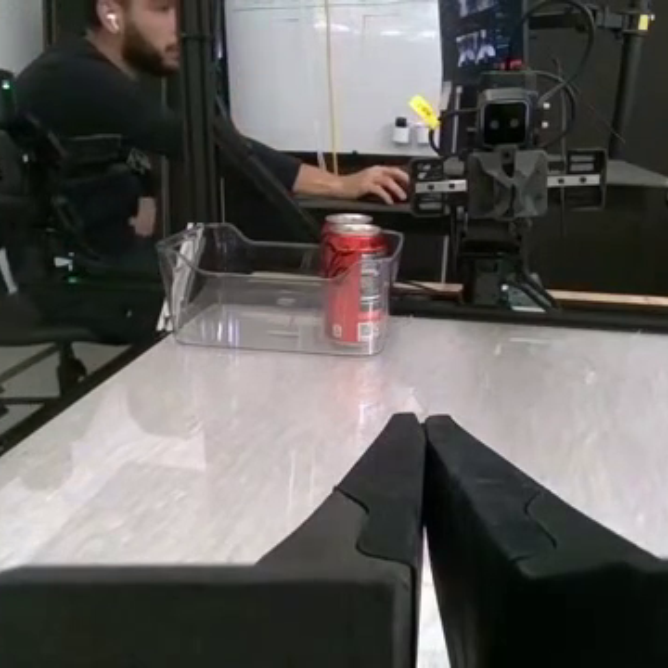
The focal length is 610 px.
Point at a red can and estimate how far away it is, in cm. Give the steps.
Location: (351, 238)
Edges: (354, 214), (354, 346)
Apparent size = 346 - 214 = 132 px
Real size: about 14.9 cm
Depth = focal length * real size / apparent size = 610 * 14.9 / 132 = 68.9 cm
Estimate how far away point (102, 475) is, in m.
0.426
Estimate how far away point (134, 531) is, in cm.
37.2
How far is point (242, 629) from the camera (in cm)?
3.6
